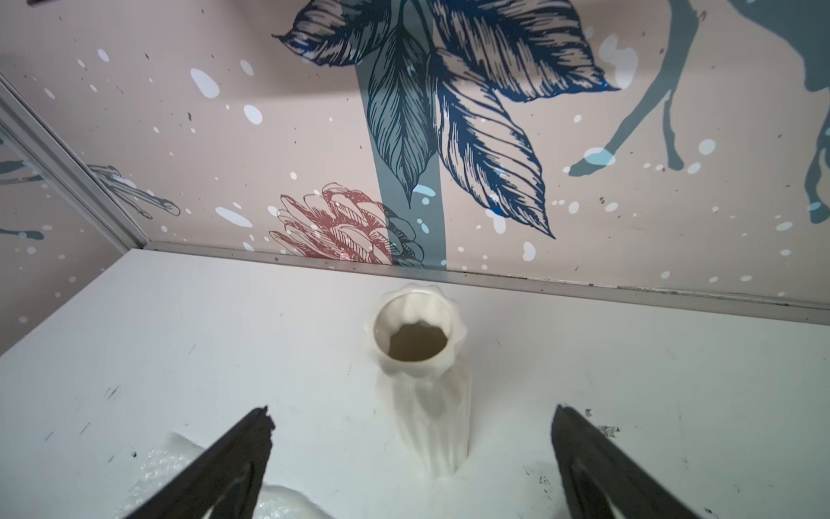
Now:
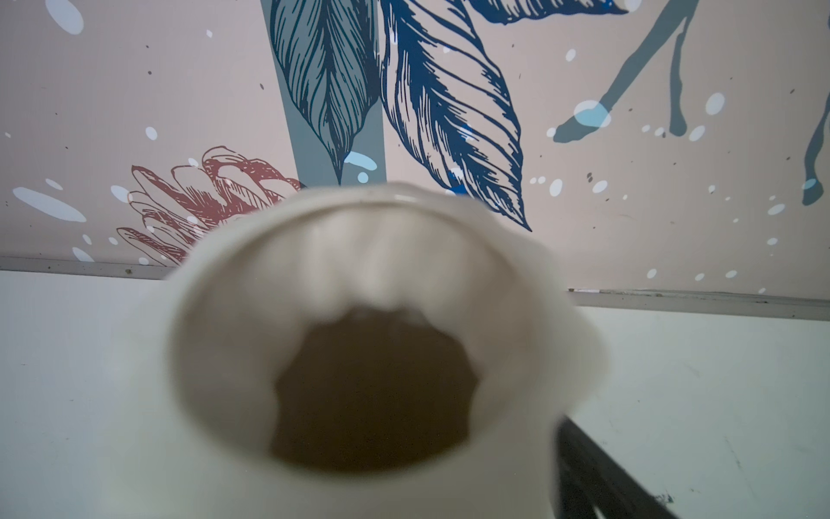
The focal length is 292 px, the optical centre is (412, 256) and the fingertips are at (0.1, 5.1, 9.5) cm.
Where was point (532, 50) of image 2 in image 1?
[547, 117]
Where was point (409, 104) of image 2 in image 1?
[457, 154]
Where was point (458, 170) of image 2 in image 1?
[495, 195]
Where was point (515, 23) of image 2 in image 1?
[533, 101]
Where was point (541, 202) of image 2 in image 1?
[562, 217]
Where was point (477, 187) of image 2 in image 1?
[510, 207]
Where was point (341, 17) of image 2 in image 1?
[411, 105]
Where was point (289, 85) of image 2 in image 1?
[377, 146]
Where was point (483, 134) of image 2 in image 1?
[513, 172]
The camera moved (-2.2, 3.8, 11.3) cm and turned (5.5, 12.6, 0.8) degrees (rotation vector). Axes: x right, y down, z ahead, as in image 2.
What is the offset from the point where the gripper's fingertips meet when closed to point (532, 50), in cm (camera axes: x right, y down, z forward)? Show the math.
Same point in image 1: (547, 117)
Lens distortion: small
With the camera's turn undone = (547, 117) rotated by (-5.5, -12.6, -0.8) degrees = (470, 157)
Parallax in y = 157 − 50 = 107 px
Pixels from centre = 157 − 256 = -99 px
Depth = (focal length × move down − pixels from centre × move ahead) ÷ parallax = (292 × 3.8 − (-99) × 11.3) ÷ 107 = (1109.6 − (-1118.7)) ÷ 107 = 2228.3 ÷ 107 = 20.8 cm
Right of the camera ≈ 8.6 cm
Down from the camera ≈ -13.7 cm
From the fingertips = (right, down, depth) − fingertips = (8.6, -13.7, 20.8) − (0.1, 5.1, 9.5) = (8.5, -18.8, 11.3) cm
If I closed now, would that point be between the fingertips? no
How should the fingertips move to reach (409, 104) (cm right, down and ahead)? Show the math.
Same point in image 1: (457, 154)
Lens distortion: small
With the camera's turn undone = (457, 154) rotated by (-5.5, -12.6, -0.8) degrees = (391, 185)
Parallax in y = 185 − 104 = 81 px
Pixels from centre = 185 − 256 = -71 px
Depth = (focal length × move down − pixels from centre × move ahead) ÷ parallax = (292 × 3.8 − (-71) × 11.3) ÷ 81 = (1109.6 − (-802.3)) ÷ 81 = 1911.9 ÷ 81 = 23.6 cm
Right of the camera ≈ -0.2 cm
Down from the camera ≈ -11.5 cm
From the fingertips = (right, down, depth) − fingertips = (-0.2, -11.5, 23.6) − (0.1, 5.1, 9.5) = (-0.3, -16.6, 14.1) cm
If I closed now, would that point be between the fingertips? no
